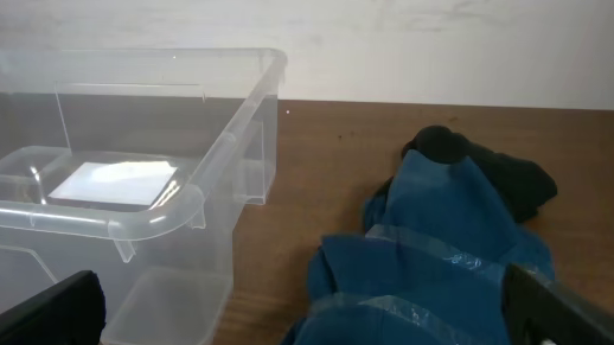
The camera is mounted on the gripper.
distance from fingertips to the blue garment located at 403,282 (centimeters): 15.0
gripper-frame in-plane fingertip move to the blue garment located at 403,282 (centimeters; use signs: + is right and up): (6.8, -9.1)
